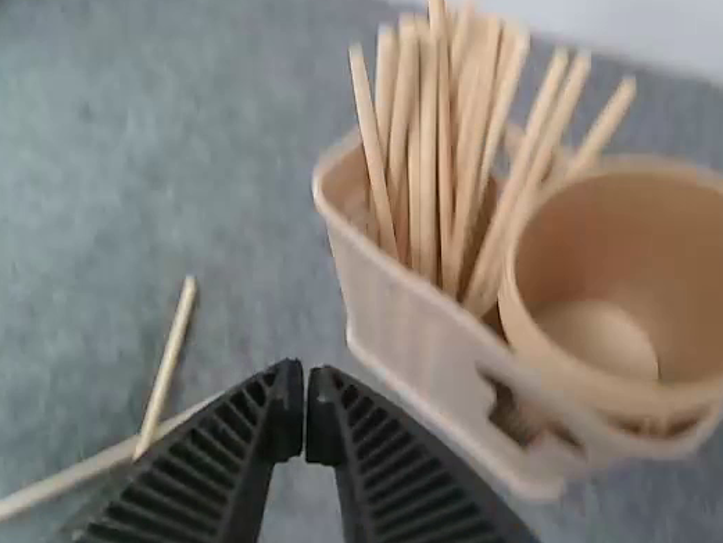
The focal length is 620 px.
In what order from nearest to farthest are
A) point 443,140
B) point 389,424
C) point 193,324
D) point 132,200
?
point 389,424 < point 443,140 < point 193,324 < point 132,200

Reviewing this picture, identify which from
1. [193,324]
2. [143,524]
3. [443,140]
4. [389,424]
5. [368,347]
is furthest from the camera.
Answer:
[193,324]

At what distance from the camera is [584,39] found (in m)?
0.449

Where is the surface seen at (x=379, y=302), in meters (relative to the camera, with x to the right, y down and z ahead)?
(0.007, 0.012, 0.250)

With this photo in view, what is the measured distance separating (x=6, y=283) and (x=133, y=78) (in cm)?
17.9

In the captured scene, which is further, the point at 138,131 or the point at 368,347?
the point at 138,131

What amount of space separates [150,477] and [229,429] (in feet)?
0.055

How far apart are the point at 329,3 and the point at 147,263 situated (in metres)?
0.256

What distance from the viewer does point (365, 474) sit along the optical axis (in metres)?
0.098

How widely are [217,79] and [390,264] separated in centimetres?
31.1

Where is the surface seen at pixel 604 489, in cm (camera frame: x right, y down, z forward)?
(12.2, 11.0, 31.6)

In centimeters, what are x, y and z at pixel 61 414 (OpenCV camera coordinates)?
(-16.9, 8.0, 35.1)

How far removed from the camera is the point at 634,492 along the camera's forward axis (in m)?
0.315

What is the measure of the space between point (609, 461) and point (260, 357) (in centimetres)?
20.8

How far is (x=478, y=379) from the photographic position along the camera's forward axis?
234 millimetres

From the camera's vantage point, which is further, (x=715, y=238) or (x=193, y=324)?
(x=193, y=324)

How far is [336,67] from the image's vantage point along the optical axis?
46.4cm

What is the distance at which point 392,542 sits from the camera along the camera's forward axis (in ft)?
0.280

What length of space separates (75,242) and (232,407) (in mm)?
334

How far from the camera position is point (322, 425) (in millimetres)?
120

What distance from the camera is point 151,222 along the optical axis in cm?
40.7

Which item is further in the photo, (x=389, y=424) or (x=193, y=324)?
(x=193, y=324)

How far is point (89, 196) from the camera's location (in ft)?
1.377
